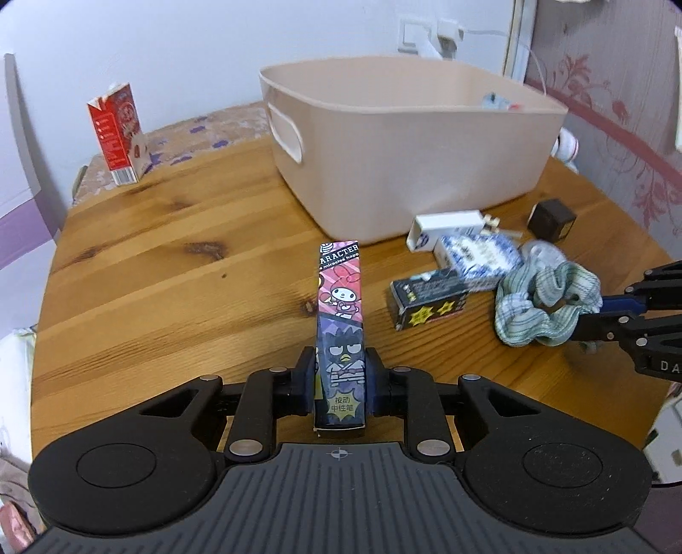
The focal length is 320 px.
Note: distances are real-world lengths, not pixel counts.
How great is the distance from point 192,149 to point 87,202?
17.2 centimetres

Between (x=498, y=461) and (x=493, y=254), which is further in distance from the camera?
(x=493, y=254)

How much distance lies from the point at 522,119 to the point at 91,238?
0.436m

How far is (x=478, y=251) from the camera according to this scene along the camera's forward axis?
0.736 feet

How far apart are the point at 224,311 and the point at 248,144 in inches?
10.88

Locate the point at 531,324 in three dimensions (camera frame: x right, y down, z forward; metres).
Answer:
(0.123, 0.029, 0.176)

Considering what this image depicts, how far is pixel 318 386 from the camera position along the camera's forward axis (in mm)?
119

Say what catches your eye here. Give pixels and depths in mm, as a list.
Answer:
- bin (396, 149): 182 mm
- long cartoon-printed pen box (341, 315): 135 mm
- red carton (119, 132): 284 mm
- wooden table (170, 273): 237 mm

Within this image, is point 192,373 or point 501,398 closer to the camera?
point 501,398

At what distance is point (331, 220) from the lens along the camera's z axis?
233 millimetres

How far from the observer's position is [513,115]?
191mm

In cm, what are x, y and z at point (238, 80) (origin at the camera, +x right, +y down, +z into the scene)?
(-19.2, -37.7, 49.4)

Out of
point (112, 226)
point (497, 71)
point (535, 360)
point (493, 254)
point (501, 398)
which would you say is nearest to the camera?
point (501, 398)

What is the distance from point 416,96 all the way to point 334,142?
10.63 inches

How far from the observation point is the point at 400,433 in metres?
0.156

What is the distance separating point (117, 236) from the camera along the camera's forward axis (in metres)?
0.271

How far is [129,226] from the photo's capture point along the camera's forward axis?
0.280 meters

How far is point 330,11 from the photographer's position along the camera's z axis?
455 millimetres
